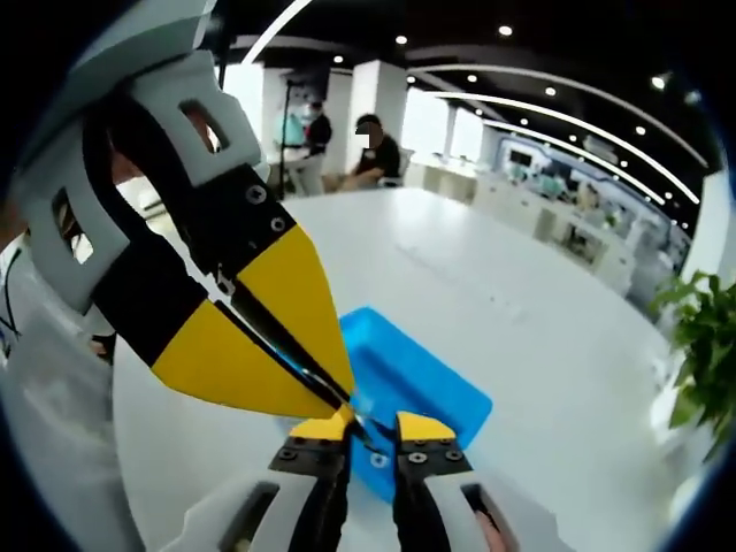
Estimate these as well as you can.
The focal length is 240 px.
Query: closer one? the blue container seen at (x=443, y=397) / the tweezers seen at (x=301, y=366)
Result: The tweezers
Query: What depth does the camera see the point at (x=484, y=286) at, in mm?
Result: 431 millimetres
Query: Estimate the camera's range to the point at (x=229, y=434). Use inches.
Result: 7 inches
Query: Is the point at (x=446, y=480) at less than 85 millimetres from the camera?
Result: Yes
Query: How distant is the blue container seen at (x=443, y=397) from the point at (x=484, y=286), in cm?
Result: 28 centimetres
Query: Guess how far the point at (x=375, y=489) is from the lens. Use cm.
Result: 16 centimetres
